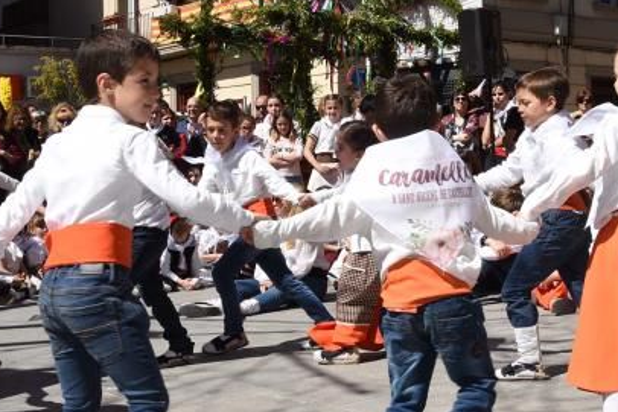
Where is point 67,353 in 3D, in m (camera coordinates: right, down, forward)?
(-0.84, 0.51, 4.10)

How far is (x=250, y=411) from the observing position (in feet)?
20.6

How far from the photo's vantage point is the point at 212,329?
9499mm

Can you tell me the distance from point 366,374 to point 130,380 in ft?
10.8

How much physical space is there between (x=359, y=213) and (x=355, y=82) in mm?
16071

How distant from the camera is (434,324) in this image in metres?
4.43

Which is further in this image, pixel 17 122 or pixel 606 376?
pixel 17 122

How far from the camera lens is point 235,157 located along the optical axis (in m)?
8.41

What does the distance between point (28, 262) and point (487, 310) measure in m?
5.37

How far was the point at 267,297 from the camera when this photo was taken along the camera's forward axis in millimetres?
9874

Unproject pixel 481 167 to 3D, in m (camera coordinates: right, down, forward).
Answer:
(2.21, -0.49, 14.76)

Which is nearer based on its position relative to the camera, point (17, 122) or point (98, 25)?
point (17, 122)

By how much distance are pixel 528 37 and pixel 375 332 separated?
1936cm

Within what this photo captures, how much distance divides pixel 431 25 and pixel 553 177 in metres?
15.8

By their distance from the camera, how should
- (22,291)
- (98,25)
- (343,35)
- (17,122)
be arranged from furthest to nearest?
(98,25), (343,35), (17,122), (22,291)

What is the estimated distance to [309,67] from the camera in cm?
1986

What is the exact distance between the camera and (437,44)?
20019 millimetres

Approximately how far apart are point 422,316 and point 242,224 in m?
0.79

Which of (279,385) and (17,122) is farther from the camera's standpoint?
(17,122)

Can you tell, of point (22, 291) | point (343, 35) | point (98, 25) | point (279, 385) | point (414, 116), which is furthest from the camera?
point (98, 25)

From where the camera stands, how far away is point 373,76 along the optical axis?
65.6 ft

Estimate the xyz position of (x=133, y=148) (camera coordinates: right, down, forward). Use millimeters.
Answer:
(-626, -207, 4151)

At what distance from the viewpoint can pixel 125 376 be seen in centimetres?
403
